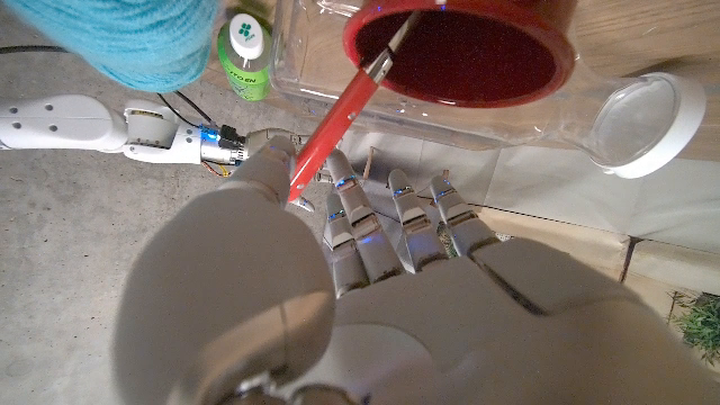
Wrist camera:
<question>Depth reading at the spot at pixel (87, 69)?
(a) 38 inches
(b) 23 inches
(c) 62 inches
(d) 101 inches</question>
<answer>(b) 23 inches</answer>
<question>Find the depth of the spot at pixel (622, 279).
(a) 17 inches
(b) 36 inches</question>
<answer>(a) 17 inches</answer>
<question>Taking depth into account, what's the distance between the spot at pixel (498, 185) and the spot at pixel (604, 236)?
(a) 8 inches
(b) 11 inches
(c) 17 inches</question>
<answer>(a) 8 inches</answer>
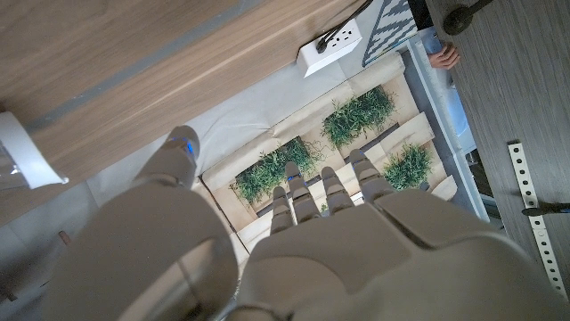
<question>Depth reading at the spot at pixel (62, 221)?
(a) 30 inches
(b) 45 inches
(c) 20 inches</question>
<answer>(c) 20 inches</answer>
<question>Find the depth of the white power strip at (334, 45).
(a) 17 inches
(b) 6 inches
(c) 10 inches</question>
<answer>(a) 17 inches</answer>
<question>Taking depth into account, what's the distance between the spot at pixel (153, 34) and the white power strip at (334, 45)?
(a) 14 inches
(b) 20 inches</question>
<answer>(a) 14 inches</answer>
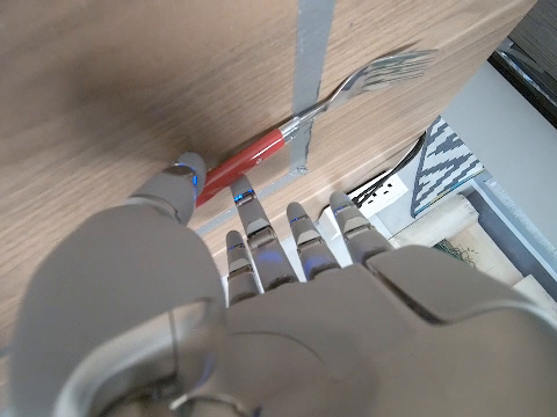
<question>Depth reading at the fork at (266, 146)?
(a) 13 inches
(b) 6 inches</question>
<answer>(b) 6 inches</answer>
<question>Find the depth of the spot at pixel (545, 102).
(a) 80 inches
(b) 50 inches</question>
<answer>(b) 50 inches</answer>
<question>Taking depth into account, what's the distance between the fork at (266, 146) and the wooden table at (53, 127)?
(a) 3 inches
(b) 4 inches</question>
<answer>(b) 4 inches</answer>
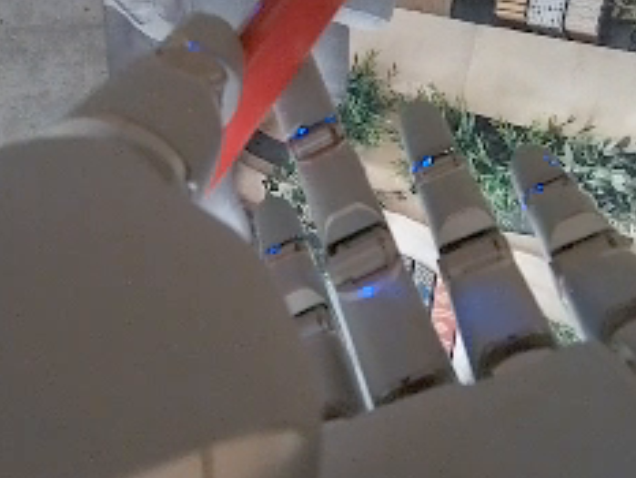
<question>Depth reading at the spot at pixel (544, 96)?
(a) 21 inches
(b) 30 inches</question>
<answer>(a) 21 inches</answer>
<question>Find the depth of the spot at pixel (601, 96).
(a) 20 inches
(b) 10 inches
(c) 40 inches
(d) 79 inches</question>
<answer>(a) 20 inches</answer>
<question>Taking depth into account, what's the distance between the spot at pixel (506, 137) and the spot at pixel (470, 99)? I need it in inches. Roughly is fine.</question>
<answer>2 inches.</answer>
